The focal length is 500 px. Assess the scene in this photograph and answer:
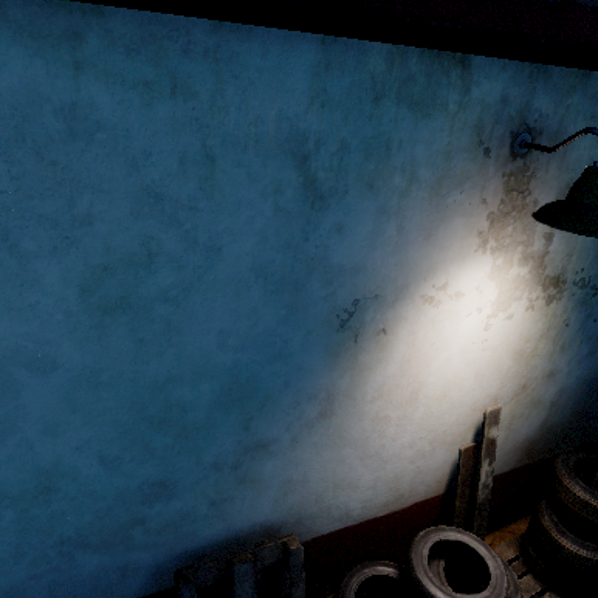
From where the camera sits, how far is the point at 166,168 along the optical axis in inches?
80.1

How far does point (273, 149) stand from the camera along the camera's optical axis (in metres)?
2.19

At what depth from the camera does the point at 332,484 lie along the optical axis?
336 cm

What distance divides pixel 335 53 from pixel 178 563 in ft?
9.78

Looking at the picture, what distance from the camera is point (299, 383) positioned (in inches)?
112

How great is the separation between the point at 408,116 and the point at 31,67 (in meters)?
1.58

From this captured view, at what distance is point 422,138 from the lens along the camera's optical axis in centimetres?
248

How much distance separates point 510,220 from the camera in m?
2.98

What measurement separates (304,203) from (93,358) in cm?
120

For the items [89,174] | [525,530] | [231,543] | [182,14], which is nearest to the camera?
[182,14]

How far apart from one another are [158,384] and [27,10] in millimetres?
1579

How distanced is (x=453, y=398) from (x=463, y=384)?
0.42ft

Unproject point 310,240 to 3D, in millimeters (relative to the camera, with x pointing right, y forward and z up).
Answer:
(64, 2461, 282)

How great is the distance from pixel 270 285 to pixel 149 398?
0.82 m

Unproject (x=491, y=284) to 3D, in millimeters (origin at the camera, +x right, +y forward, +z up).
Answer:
(1245, 3160, 89)

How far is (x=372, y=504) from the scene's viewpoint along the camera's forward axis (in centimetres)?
366

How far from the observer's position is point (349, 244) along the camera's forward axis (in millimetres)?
2564

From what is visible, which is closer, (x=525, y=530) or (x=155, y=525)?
(x=155, y=525)

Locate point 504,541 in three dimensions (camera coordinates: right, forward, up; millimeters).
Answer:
(1984, 4629, -2337)

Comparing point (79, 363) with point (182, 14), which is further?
point (79, 363)

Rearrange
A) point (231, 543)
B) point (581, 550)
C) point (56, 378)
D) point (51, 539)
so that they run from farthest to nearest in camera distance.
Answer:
1. point (581, 550)
2. point (231, 543)
3. point (51, 539)
4. point (56, 378)

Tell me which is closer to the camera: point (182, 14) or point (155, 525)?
point (182, 14)

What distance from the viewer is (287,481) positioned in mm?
3150
